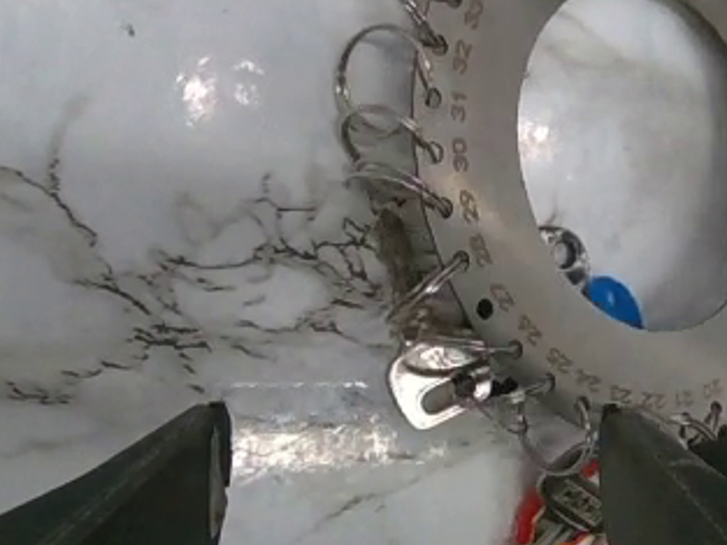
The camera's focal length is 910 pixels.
<question>Find the distance between point x=124, y=240 and the camera.</question>
<answer>~7.2in</answer>
<question>Which is farther from the spot the photo was taken from, point x=180, y=19 or point x=607, y=469?</question>
<answer>point x=180, y=19</answer>
<question>10in — is point x=258, y=189 closer than that to the camera?</question>
<answer>yes</answer>
